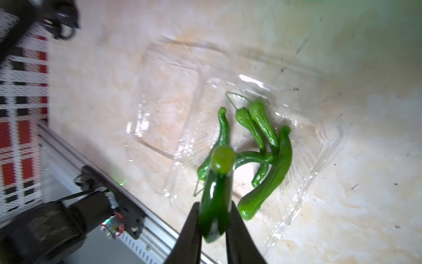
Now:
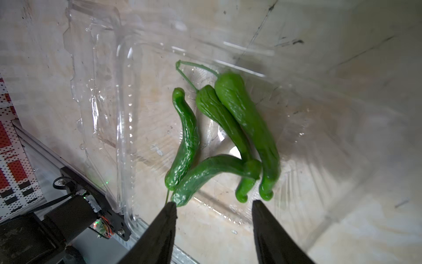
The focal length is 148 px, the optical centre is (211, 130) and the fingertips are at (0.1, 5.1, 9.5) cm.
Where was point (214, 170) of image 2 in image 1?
[242, 161]
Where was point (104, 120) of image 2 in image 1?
[146, 125]
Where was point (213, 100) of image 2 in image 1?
[247, 116]
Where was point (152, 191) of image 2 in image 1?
[178, 186]
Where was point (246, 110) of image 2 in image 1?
[267, 123]
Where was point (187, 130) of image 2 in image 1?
[223, 135]
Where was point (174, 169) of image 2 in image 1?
[207, 164]
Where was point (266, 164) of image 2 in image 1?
[276, 155]
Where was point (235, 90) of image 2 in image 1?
[261, 111]
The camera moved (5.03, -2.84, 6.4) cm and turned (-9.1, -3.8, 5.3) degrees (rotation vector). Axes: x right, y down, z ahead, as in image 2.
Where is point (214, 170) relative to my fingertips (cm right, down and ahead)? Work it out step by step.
Match in image 1: (242, 161)
Lens distortion: small
Without the rotation = (242, 161) rotated by (9.1, 3.8, -5.3) degrees = (253, 134)
Disparity in x = 253 - 214 = 39 px
Pixels from centre = 253 - 211 = 42 px
Depth = (focal length * move right - pixels from centre * move ahead) / disparity = (148 * 5.03 - 42 * 6.4) / 39 = (744.44 - 268.8) / 39 = 475.64 / 39 = 12.2 cm
Right of the camera: about 0.3 cm
Down from the camera: about 3.1 cm
From the fingertips = (right, down, depth) - fingertips = (0.3, 3.1, 12.2) - (0.1, 5.1, 9.5) = (0.2, -2.0, 2.7) cm
Would closing now pinch that exact spot? no
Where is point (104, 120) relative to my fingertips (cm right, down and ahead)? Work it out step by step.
Match in image 1: (146, 125)
Lens distortion: small
Without the rotation = (146, 125) rotated by (9.1, 3.8, -5.3) degrees = (155, 107)
Disparity in x = 155 - 104 = 51 px
Pixels from centre = 155 - 211 = -56 px
Depth = (focal length * move right - pixels from centre * move ahead) / disparity = (148 * 5.03 - (-56) * 6.4) / 51 = (744.44 - (-358.4)) / 51 = 1102.84 / 51 = 21.6 cm
Right of the camera = (x - centre x) * depth / focal length = (104 - 211) * 21.6 / 148 = -15.6 cm
Down from the camera = (y - centre y) * depth / focal length = (120 - 130) * 21.6 / 148 = -1.5 cm
From the fingertips = (right, down, depth) - fingertips = (-15.6, -1.5, 21.6) - (0.1, 5.1, 9.5) = (-15.7, -6.6, 12.1) cm
Would closing now pinch that exact spot? no
